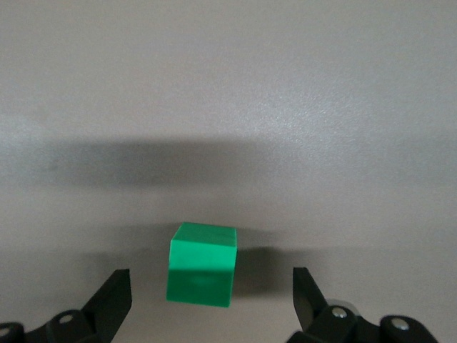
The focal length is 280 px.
Prompt: My fingers need to get to the green cube at (x=202, y=249). Left or right, up or down, forward or back, by how much each? Roughly is fine.
Response: Left: 4 mm, up: 20 mm, back: 14 mm.

